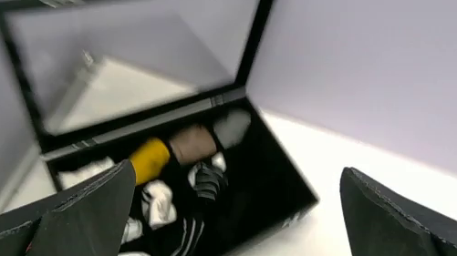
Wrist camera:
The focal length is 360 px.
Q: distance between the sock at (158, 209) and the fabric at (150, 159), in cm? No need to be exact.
Straight line: 9 centimetres.
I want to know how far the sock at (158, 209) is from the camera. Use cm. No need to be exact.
53 centimetres.
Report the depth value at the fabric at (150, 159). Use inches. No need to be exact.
Roughly 23 inches from the viewpoint.
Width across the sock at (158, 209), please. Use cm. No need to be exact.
The sock at (158, 209): about 4 centimetres.
